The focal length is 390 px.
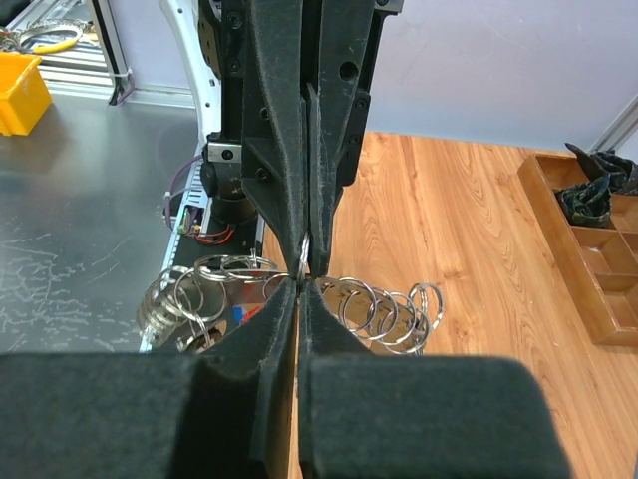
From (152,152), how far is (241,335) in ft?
2.105

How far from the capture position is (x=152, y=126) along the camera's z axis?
27.17 inches

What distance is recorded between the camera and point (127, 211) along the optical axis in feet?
1.870

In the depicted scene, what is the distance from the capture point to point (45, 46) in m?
0.785

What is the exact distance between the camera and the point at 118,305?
480 mm

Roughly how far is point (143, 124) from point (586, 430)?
80.2cm

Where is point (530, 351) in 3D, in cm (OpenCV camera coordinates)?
(28.7, 15.3, 51.4)

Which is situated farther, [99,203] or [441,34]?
[441,34]

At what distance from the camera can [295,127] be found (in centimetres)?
14.5

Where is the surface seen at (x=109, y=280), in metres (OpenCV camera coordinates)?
(-0.267, 0.057, 0.498)

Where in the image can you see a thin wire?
[304,251]

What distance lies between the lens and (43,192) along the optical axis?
0.570 meters

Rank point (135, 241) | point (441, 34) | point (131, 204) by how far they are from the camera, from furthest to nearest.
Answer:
1. point (441, 34)
2. point (131, 204)
3. point (135, 241)

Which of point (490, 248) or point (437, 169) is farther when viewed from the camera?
point (437, 169)

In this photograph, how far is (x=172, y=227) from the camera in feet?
1.849

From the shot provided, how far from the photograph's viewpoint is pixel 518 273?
0.591 meters

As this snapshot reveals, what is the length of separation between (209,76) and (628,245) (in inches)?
26.90
